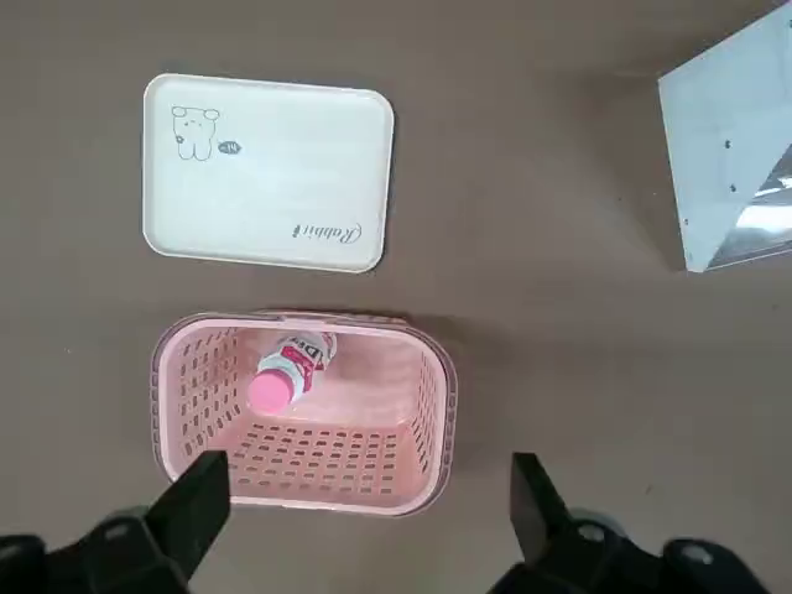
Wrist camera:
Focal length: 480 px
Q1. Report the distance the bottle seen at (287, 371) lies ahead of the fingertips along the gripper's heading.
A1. Looks like 11in.

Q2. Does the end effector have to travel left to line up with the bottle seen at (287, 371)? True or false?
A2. true

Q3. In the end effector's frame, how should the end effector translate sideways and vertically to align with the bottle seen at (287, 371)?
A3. The gripper should go 4in to the left and 2in down.

